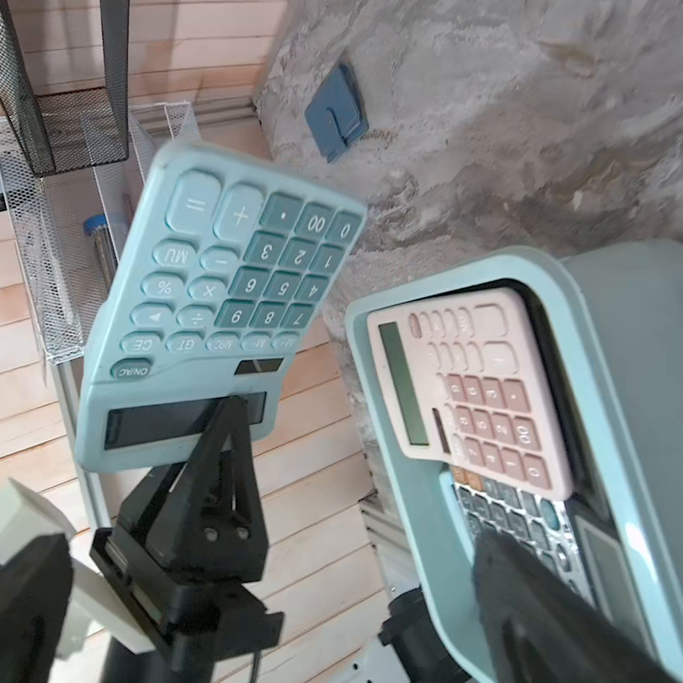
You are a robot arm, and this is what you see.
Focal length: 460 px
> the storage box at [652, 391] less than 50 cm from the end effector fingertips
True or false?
True.
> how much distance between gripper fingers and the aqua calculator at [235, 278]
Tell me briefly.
Around 11.6 cm to the aqua calculator at [235, 278].
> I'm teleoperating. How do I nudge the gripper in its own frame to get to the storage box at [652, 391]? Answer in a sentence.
You'd move 19.0 cm right, 5.5 cm down and 12.6 cm forward.
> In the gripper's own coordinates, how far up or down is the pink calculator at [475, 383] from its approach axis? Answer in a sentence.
Move the gripper 9.0 cm down.
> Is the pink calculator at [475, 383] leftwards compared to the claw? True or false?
False.
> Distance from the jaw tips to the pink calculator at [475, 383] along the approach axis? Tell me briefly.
Roughly 18.0 cm.
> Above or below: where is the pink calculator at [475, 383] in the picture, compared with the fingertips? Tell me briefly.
In the picture, the pink calculator at [475, 383] is above the fingertips.
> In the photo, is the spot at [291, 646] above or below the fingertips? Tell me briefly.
In the photo, the spot at [291, 646] is below the fingertips.
